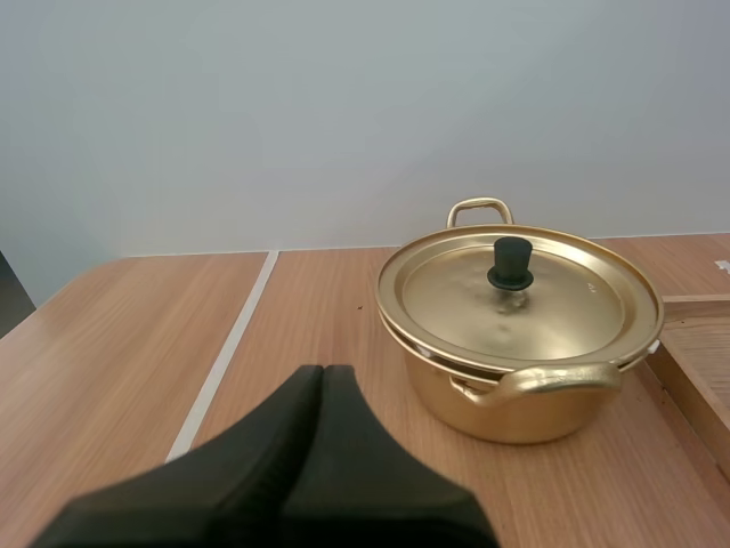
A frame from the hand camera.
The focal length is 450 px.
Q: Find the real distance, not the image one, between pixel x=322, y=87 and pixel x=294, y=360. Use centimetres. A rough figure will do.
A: 25
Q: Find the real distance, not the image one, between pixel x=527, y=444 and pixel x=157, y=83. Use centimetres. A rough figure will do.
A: 44
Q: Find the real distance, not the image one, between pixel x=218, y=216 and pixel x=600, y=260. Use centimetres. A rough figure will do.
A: 38
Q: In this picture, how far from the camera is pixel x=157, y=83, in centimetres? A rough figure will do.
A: 42
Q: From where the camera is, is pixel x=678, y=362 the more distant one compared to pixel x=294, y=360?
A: No.
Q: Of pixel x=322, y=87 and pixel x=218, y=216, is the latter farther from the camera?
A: Yes.
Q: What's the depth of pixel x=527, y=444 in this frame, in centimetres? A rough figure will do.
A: 26
